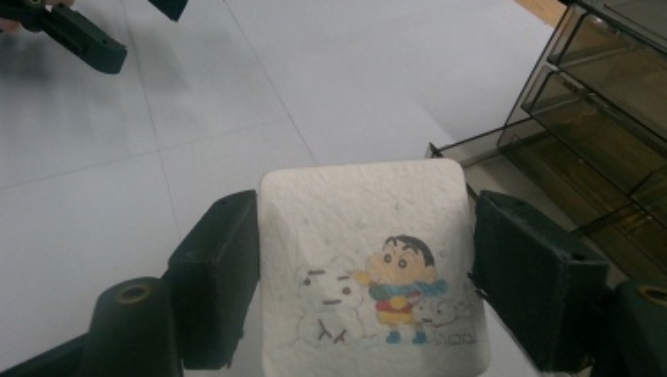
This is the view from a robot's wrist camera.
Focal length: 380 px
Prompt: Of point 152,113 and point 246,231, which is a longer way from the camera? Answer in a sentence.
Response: Comparing how far point 152,113 and point 246,231 are from the camera, the farther is point 152,113.

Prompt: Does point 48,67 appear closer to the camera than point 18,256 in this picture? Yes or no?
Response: No.

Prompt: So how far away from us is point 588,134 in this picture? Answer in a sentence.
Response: Looking through the camera, point 588,134 is about 20.3 cm away.

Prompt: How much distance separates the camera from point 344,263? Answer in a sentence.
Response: From the lens, point 344,263 is about 8.7 cm away.

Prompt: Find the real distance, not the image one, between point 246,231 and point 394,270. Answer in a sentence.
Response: The Euclidean distance from point 246,231 to point 394,270 measures 3.4 cm.

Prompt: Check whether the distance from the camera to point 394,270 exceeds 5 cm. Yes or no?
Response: Yes.

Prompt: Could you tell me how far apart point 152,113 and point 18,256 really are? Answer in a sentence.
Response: Point 152,113 and point 18,256 sit about 12.2 cm from each other.

